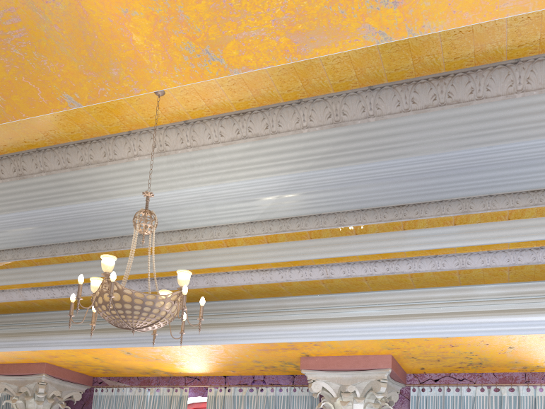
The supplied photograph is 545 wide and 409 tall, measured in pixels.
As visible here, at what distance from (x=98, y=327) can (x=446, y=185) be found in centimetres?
431

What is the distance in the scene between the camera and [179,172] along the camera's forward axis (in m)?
5.95

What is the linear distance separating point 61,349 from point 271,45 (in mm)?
5988

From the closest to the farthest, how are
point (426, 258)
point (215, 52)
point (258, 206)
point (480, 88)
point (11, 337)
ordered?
point (215, 52) < point (480, 88) < point (426, 258) < point (258, 206) < point (11, 337)

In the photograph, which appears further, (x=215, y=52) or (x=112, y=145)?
(x=112, y=145)

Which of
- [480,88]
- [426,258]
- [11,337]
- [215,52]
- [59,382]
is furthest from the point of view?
[59,382]

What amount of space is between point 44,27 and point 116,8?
29 cm

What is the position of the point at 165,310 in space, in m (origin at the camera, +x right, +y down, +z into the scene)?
(-0.81, 0.78, 4.51)

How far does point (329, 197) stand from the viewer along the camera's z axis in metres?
5.75

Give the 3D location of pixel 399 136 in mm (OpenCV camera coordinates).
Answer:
(1033, -522, 5237)

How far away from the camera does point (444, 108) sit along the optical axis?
16.7 feet

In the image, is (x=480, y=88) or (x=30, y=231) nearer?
(x=480, y=88)

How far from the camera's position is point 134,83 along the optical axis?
8.37ft

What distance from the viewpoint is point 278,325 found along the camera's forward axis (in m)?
6.23

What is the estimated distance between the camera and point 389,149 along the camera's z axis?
5278mm

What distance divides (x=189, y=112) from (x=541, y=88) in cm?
286

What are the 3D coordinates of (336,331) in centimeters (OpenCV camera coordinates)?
(65, 125, 600)

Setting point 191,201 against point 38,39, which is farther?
point 191,201

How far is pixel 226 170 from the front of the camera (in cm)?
579

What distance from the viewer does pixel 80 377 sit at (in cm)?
867

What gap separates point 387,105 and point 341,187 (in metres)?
0.81

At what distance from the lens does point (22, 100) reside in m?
2.69

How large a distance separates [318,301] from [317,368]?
32.0 inches
